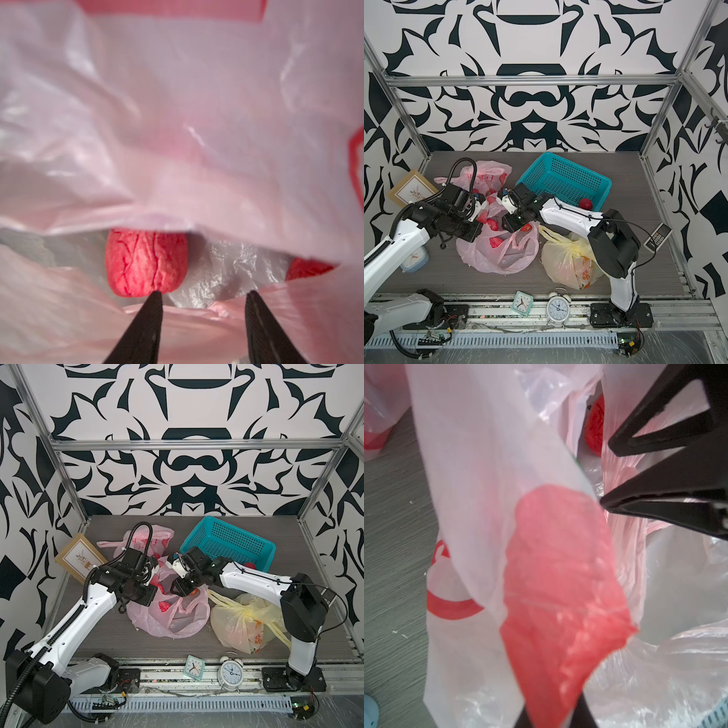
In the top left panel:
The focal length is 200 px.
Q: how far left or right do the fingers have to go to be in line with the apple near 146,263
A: Probably 4.3 centimetres left.
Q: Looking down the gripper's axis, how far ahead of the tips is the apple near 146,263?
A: The apple near 146,263 is 3.7 centimetres ahead.
